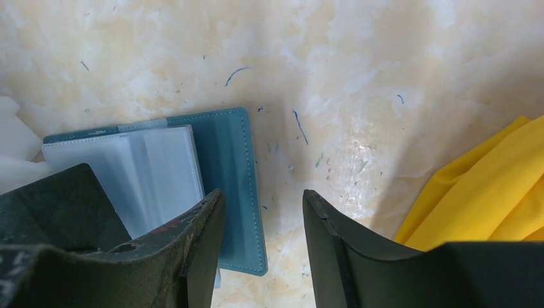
- Verify: TCP axis passes within 1.3 cm of the teal wallet.
A. Yes
B. No
- B.
- In which direction and by how much should the end effector translate sideways to align with the yellow cloth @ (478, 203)?
A. right 10.1 cm
B. left 10.1 cm
- A.
- How far ahead along the tool axis is the teal wallet from the TCP?
A. 2.1 cm
B. 3.2 cm
- B.
